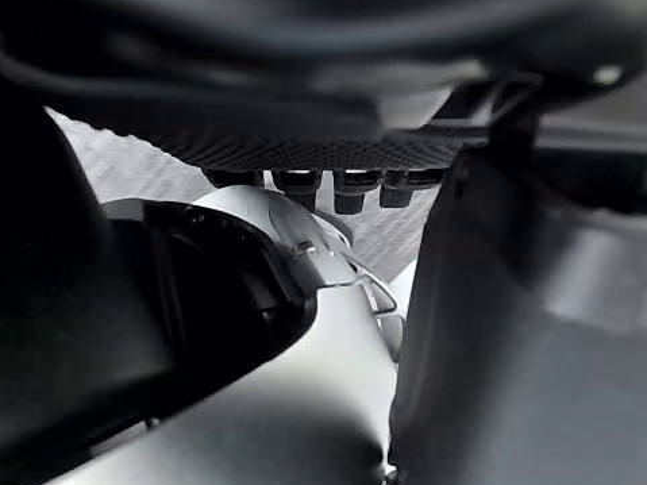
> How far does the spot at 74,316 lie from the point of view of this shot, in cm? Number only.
6.3
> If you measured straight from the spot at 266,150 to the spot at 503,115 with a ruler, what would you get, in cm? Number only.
4.6
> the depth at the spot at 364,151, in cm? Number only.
8.2
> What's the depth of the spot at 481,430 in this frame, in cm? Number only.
5.4
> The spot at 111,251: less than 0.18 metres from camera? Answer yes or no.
yes
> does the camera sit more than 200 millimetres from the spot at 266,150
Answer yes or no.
no
